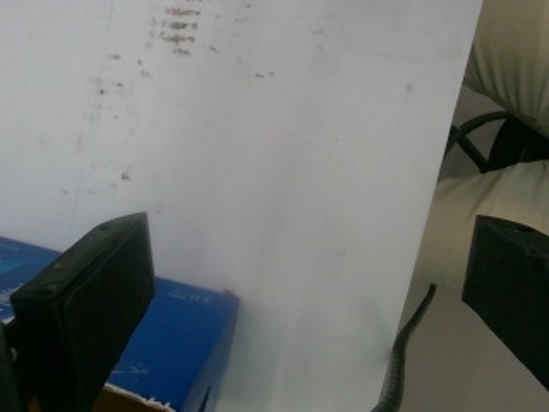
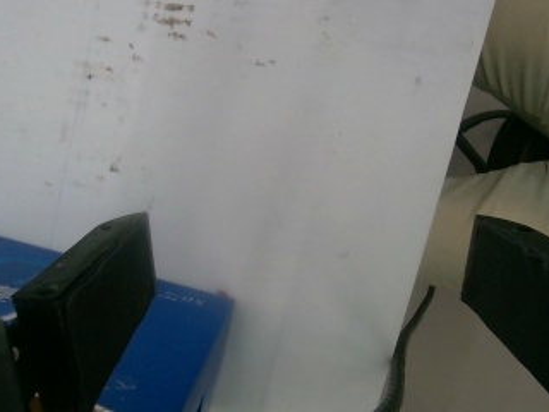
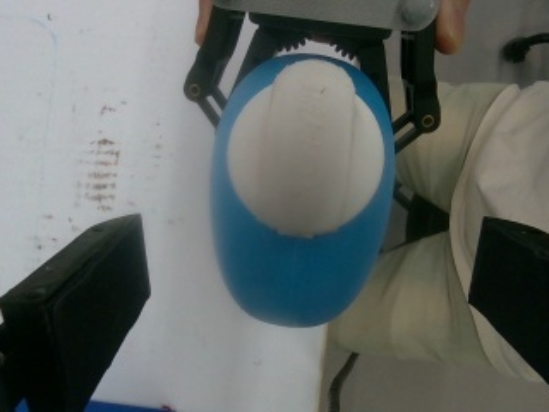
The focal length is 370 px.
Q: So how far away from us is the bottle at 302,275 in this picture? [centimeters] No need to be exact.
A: About 9 cm.
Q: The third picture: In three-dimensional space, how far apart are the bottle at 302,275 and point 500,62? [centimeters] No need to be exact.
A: It's about 117 cm.
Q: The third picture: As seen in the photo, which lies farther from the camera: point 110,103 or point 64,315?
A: Point 110,103.
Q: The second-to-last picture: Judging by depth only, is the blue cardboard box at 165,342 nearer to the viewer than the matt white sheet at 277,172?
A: Yes
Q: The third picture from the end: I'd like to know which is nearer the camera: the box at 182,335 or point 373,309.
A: I'd say the box at 182,335.
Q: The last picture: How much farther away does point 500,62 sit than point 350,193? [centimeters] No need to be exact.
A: Depth difference is 93 cm.
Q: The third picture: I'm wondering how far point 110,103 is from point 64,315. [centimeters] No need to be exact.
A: approx 36 cm
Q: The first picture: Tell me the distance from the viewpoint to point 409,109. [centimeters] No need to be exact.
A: It's roughly 30 cm from the lens.
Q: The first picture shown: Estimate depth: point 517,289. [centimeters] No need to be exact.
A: Close to 8 cm.
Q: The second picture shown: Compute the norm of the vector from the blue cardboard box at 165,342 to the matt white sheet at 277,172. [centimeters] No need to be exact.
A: Around 15 cm, point to point.
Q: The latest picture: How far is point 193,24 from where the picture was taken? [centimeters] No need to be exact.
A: The depth is 37 cm.
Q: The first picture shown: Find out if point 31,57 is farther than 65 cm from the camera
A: No
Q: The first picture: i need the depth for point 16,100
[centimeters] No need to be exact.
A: Roughly 33 cm from the viewpoint.
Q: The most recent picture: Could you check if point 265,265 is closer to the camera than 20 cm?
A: Yes
